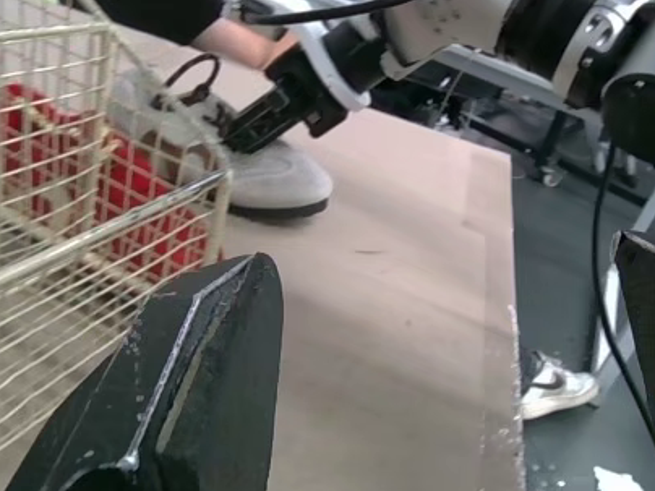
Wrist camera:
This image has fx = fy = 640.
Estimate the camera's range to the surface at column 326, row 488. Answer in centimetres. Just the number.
26.9
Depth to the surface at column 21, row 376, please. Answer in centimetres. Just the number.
27.6
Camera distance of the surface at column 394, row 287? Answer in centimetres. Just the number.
41.5
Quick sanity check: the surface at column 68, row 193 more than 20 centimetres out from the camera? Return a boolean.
true
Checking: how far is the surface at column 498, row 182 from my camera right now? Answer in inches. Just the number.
25.0
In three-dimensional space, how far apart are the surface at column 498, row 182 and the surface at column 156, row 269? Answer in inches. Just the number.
16.4
